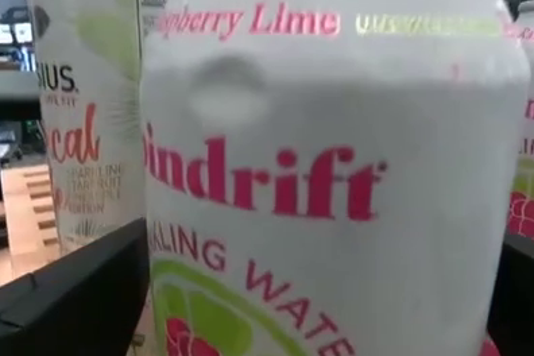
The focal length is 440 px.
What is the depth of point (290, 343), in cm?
6.7
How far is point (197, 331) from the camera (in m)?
0.074
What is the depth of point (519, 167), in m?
0.124
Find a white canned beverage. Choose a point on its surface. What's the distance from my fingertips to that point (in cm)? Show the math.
Where the fingertips would meet: pixel (311, 234), depth ≈ 10.9 cm
White canned beverage: pixel (336, 70), depth ≈ 5.3 cm
Ahead = object depth - fingertip depth = 5.3 - 10.9 = -5.6 cm
Right of the fingertips ≈ -0.2 cm
Down from the fingertips ≈ -2.9 cm
Distance = sqrt(ahead^2 + right^2 + down^2) = sqrt((-5.6)^2 + (-0.2)^2 + (-2.9)^2) = 6.3 cm
